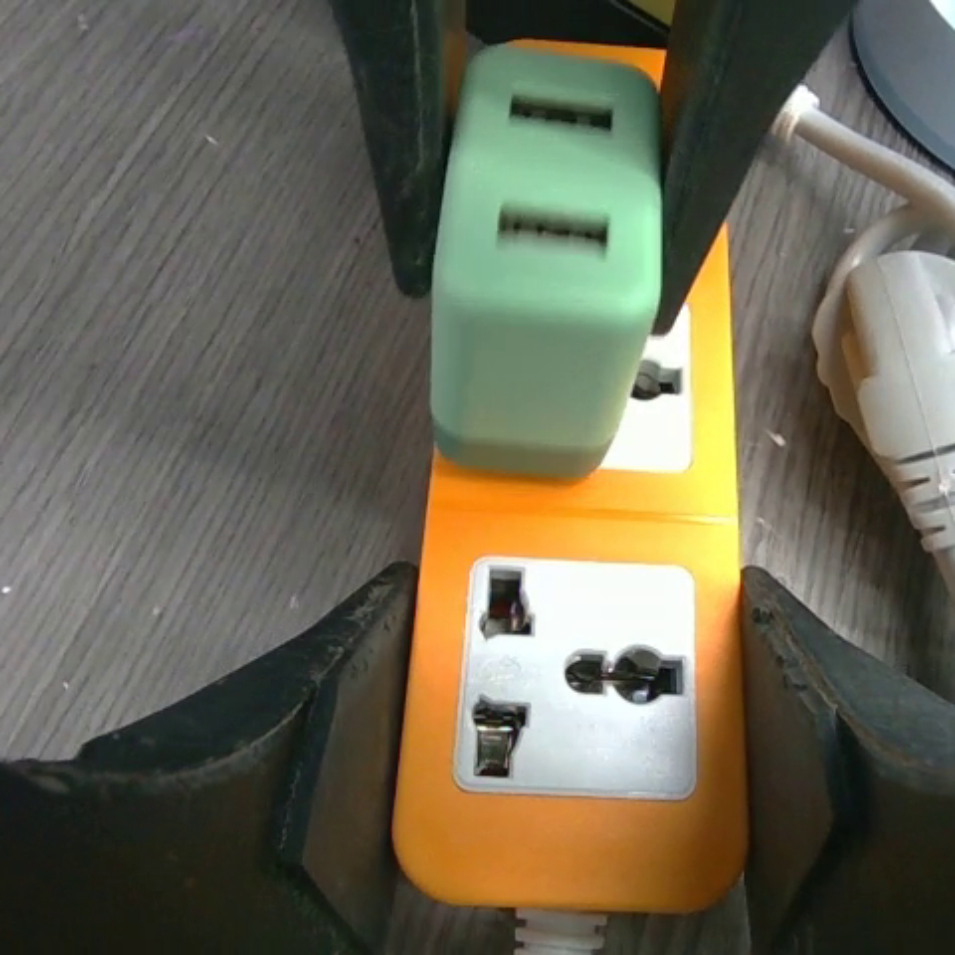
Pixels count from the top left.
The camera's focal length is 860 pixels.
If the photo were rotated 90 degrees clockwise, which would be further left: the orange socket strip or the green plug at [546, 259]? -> the orange socket strip
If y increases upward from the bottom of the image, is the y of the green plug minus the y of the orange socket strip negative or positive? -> positive
